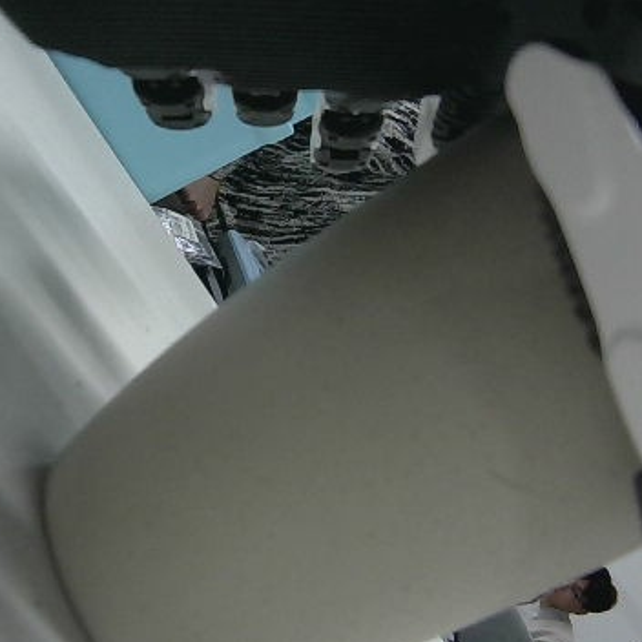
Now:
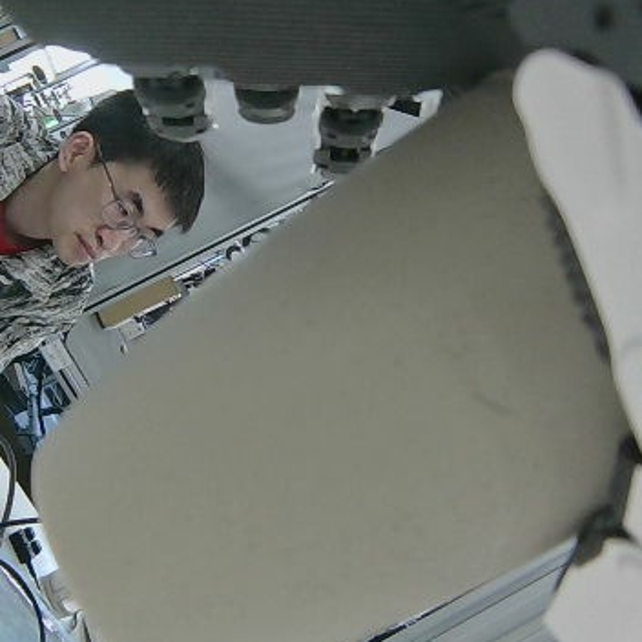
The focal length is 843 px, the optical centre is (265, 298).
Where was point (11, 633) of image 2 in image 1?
hidden
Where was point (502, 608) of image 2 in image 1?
out of view
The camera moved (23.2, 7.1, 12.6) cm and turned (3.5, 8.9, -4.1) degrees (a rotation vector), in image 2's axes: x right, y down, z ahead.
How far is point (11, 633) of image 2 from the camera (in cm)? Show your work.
Same point in image 1: hidden, so can't triangulate
Estimated depth ≈ 83.1 cm
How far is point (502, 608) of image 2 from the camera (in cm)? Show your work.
Same point in image 1: out of view, so can't triangulate
Estimated depth ≈ 55.7 cm
